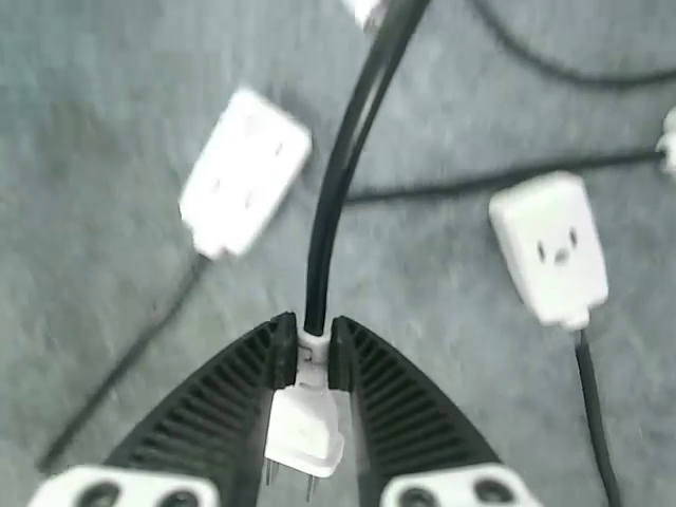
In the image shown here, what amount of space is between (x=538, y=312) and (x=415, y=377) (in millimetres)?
96

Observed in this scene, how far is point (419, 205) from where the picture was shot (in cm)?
19.1

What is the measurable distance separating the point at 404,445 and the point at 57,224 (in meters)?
0.17

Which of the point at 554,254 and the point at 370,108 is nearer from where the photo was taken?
the point at 370,108

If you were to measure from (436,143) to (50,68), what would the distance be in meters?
0.15

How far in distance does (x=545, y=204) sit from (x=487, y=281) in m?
0.04

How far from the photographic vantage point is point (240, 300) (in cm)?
19.9

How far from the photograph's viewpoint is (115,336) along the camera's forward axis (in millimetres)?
202

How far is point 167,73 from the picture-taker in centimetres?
18.3

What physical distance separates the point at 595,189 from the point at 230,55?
15.1 cm

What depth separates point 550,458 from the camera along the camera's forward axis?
0.688 feet

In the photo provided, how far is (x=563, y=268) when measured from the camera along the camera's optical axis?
0.17 metres

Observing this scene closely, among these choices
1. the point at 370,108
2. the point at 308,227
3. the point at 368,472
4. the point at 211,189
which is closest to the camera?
the point at 368,472

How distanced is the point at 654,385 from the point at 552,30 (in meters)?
0.15

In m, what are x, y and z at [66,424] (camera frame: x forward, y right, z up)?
(0.210, -0.124, -0.075)

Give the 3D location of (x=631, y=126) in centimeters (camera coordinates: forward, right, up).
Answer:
(18.5, 10.9, 4.9)

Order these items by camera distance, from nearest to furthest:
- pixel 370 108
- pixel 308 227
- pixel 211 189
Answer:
1. pixel 370 108
2. pixel 211 189
3. pixel 308 227

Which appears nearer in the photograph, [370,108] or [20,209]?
[370,108]

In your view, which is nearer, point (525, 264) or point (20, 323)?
point (525, 264)

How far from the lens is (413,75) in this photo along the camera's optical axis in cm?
18.2

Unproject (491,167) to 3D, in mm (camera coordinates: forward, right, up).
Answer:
(188, 57, 34)

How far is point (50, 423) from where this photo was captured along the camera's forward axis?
21.0cm

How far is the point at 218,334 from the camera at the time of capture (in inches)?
7.94
